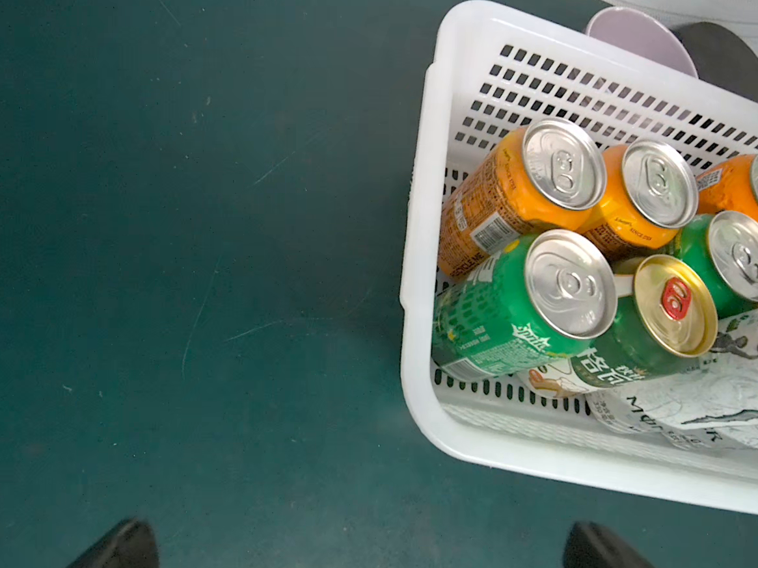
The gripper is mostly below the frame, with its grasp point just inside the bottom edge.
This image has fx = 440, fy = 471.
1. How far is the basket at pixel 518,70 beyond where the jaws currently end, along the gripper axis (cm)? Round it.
28 cm.
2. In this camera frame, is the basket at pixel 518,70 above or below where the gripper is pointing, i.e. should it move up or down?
Up.
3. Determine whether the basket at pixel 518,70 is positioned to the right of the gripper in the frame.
Yes.
